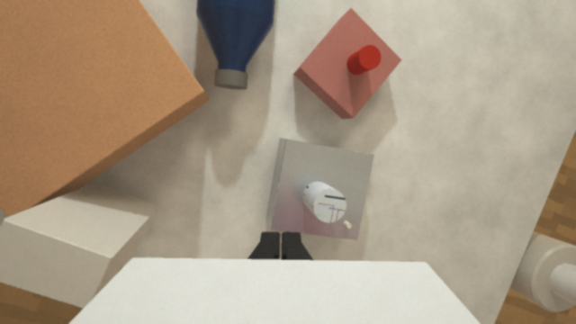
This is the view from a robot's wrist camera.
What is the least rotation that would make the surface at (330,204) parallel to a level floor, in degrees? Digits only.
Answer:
0
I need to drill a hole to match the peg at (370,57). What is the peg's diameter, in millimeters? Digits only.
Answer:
21
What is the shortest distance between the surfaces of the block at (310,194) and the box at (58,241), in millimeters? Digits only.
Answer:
111
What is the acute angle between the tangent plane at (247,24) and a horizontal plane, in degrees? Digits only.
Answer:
36
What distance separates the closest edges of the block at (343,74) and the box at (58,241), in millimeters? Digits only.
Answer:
195
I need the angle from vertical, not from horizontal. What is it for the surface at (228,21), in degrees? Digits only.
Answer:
59
